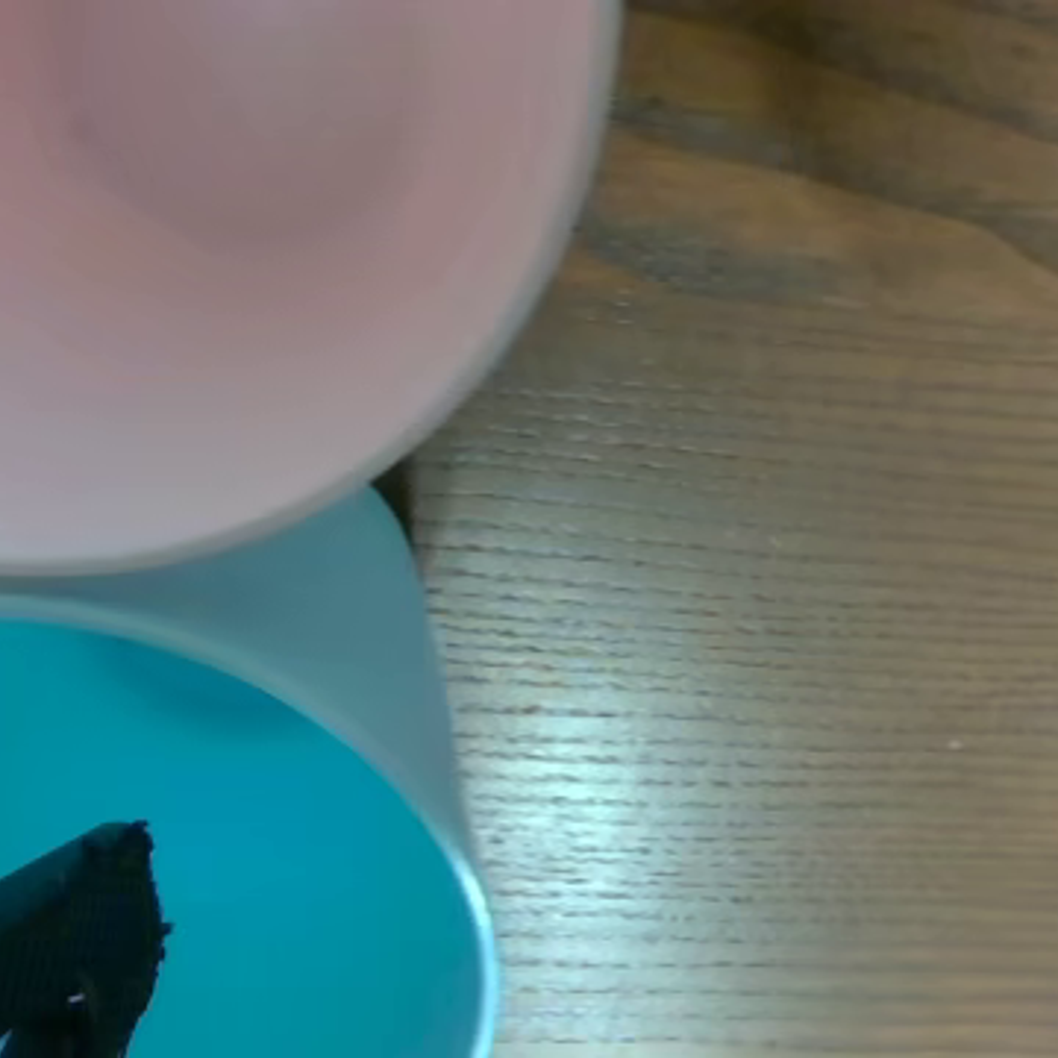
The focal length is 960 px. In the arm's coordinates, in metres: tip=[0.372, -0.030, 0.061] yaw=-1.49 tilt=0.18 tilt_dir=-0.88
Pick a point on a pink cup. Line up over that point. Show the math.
Pink cup: pixel (298, 218)
Spot straight below the gripper: (527, 581)
Offset right in the image ≈ -0.033 m
Offset up in the image ≈ 0.060 m
Image right, in the arm's axes = (cos(yaw), sin(yaw)) = (cos(-1.49), sin(-1.49)) = (0.081, -0.997)
Image up, in the arm's axes = (-sin(yaw), cos(yaw)) = (0.997, 0.081)
Move = offset right * image right + offset up * image up = -0.033 * (0.081, -0.997) + 0.060 * (0.997, 0.081) = (0.057, 0.038) m
Goal = tip + move = (0.372, -0.030) + (0.057, 0.038) = (0.429, 0.008) m
Length of the move = sqrt(0.057^2 + 0.038^2) = 0.069 m
Lined up before moving (within 0.02 m)? 0.069 >= 0.02, so no
